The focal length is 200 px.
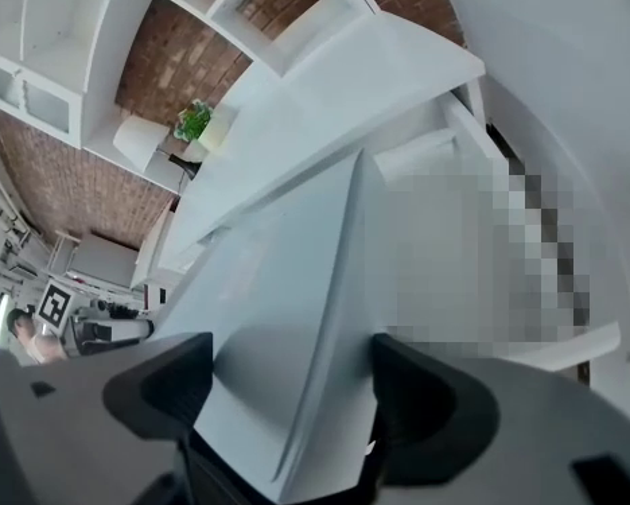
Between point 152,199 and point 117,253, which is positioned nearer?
point 152,199

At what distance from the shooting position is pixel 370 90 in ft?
0.67

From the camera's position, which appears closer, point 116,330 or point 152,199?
point 116,330

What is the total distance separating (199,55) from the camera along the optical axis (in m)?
0.48

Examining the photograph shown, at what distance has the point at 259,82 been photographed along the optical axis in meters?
0.57

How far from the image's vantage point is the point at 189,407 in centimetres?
5.9

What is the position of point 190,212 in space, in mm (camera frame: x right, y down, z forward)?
(-402, -127, 574)

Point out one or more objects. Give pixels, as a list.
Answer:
- panel (296, 296)

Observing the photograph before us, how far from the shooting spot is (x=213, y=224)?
1.264ft

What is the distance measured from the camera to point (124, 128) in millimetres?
468

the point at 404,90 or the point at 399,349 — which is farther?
the point at 404,90

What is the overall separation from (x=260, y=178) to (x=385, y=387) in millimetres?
313

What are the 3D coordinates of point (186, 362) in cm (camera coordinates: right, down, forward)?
(-4.6, 4.2, 6.2)

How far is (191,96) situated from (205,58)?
0.19 metres

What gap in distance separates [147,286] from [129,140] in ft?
5.64

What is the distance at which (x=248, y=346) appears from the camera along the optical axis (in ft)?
0.28

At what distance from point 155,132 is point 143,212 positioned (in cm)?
125.7

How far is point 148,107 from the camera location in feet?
2.04
